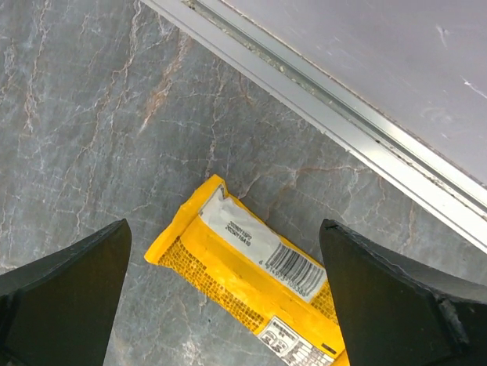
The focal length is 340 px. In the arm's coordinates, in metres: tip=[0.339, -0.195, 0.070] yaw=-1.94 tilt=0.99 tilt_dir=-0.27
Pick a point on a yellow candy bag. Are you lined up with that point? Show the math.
Yellow candy bag: at (244, 266)
Where the gripper would land if lowered straight down: (234, 226)
Error right in the image ≈ 0.005 m
Error up in the image ≈ -0.022 m
Image right, in the arm's axes = (cos(yaw), sin(yaw)) = (cos(-1.94), sin(-1.94)) = (-0.361, -0.933)
Image up, in the arm's axes = (-sin(yaw), cos(yaw)) = (0.933, -0.361)
Move = error right * image right + error up * image up = 0.005 * (-0.361, -0.933) + (-0.022) * (0.933, -0.361) = (-0.022, 0.003) m
Target = tip + move = (0.339, -0.195) + (-0.022, 0.003) = (0.317, -0.192) m
Distance to move = sqrt((-0.022)^2 + 0.003^2) = 0.022 m
Lined up (within 0.02 m)? 0.022 >= 0.02, so no
